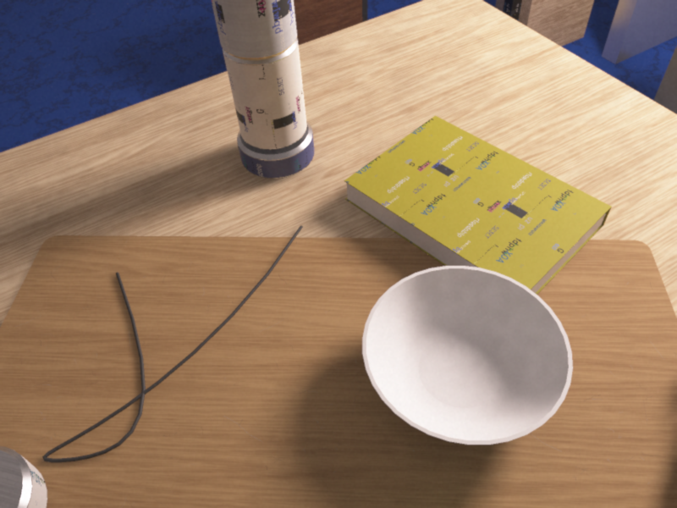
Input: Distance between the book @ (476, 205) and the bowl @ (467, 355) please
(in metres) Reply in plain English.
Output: The distance is about 0.158 metres.
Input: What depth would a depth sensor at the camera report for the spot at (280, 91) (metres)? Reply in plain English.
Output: Depth: 0.587 metres.
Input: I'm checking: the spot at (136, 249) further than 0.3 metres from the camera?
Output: yep
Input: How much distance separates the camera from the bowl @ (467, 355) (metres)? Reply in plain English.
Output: 0.500 metres or so.
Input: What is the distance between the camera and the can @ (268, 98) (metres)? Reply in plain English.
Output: I'd say 0.588 metres.
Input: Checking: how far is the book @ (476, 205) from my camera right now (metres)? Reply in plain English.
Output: Looks like 0.582 metres.
